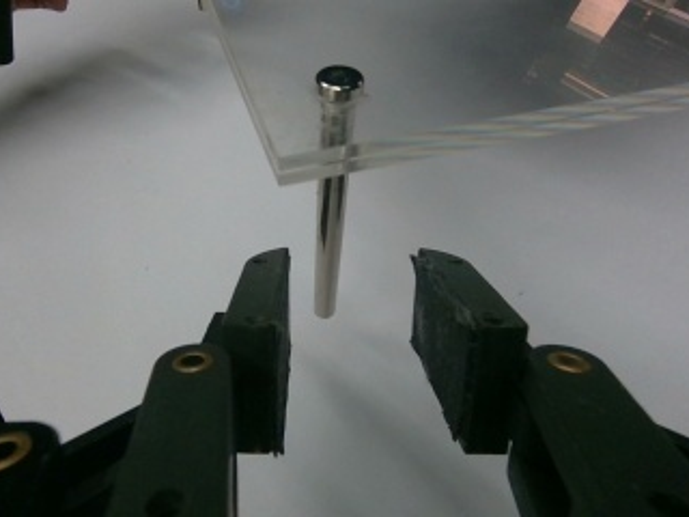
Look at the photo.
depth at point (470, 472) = 4.7 inches
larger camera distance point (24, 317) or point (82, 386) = point (24, 317)
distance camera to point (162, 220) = 7.7 inches
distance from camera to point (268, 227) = 7.2 inches
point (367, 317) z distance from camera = 5.9 inches
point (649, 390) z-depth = 4.9 inches
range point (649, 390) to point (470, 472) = 2.0 inches
